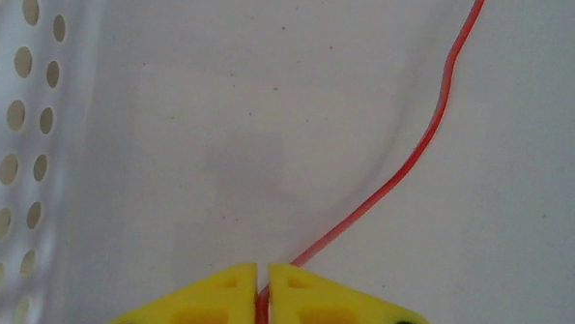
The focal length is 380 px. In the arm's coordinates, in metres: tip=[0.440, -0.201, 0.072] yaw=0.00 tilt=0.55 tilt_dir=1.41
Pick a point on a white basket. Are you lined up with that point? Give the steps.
White basket: pixel (14, 102)
Spot straight below the gripper: (250, 248)
Gap right in the picture ~ -0.065 m
Gap up in the picture ~ 0.047 m
Picture right, in the arm's axes = (cos(yaw), sin(yaw)) = (cos(0.00), sin(0.00)) = (1.000, 0.000)
Picture up, in the arm's axes = (-sin(yaw), cos(yaw)) = (0.000, 1.000)
Move = gap right * picture right + gap up * picture up = -0.065 * (1.000, 0.000) + 0.047 * (0.000, 1.000) = (-0.065, 0.047) m
Target = tip + move = (0.440, -0.201) + (-0.065, 0.047) = (0.375, -0.154) m
Distance to move = sqrt((-0.065)**2 + 0.047**2) = 0.080 m
Lined up (within 0.02 m)? 0.080 >= 0.02, so no
